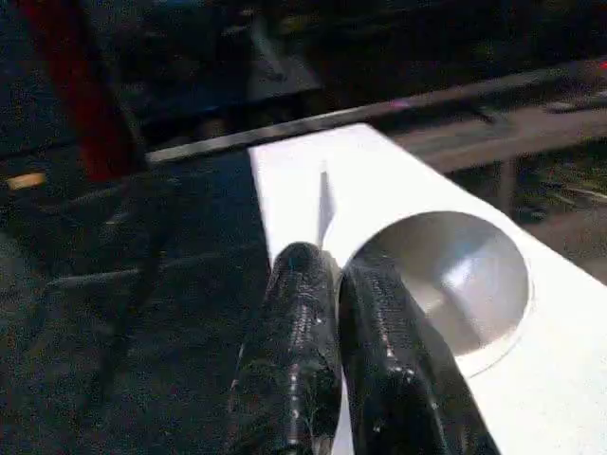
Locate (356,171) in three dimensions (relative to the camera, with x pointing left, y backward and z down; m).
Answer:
(-0.071, -0.514, -0.082)

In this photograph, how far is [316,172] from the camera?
0.520 metres

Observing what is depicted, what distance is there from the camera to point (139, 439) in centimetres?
22.4

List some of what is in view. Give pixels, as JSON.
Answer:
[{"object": "round corner socket", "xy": [446, 281]}]

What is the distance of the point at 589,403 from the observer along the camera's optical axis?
19.1 centimetres

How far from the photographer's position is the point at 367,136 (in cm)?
59.9

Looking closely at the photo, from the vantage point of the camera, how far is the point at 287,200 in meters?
0.462

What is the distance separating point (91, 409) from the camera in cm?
25.1

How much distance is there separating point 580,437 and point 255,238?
0.314 metres

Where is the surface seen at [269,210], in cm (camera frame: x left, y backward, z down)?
(4.1, -44.6, -2.4)

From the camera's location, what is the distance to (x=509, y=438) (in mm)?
185

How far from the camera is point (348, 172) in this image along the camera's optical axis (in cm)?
51.4
